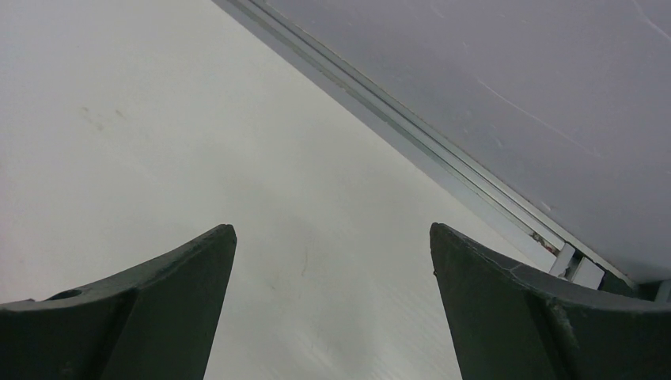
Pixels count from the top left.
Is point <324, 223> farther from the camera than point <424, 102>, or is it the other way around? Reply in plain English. Between point <324, 223> and point <424, 102>, the one lying at greater depth is point <424, 102>.
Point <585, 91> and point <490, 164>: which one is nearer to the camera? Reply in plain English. Looking at point <585, 91> and point <490, 164>, the camera sits closer to point <585, 91>.
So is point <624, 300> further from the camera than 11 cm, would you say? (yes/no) No
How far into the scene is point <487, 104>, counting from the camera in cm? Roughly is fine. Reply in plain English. Point <487, 104> appears at a camera distance of 31 cm.
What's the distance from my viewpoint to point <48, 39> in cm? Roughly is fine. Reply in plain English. In camera coordinates, point <48, 39> has a depth of 32 cm.
